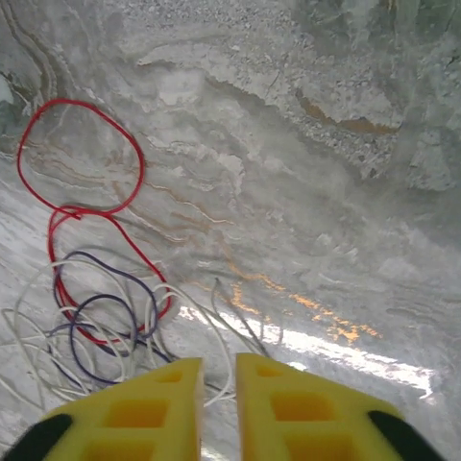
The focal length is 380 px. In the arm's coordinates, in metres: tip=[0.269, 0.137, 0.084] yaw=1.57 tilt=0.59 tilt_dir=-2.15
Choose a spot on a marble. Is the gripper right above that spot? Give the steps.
Marble: at (330, 143)
Going straight down, the gripper lands at: (304, 295)
Gap right in the picture ≈ 0.010 m
Gap up in the picture ≈ 0.061 m
Picture right, in the arm's axes = (cos(yaw), sin(yaw)) = (cos(1.57), sin(1.57)) = (0.001, 1.000)
Picture up, in the arm's axes = (-sin(yaw), cos(yaw)) = (-1.000, 0.001)
Move = gap right × picture right + gap up × picture up = 0.010 × (0.001, 1.000) + 0.061 × (-1.000, 0.001) = (-0.061, 0.010) m
Goal = tip + move = (0.269, 0.137) + (-0.061, 0.010) = (0.208, 0.147) m
Length of the move = √((-0.061)² + 0.010²) = 0.062 m
Lined up (within 0.02 m)? 0.062 ≥ 0.02, so no
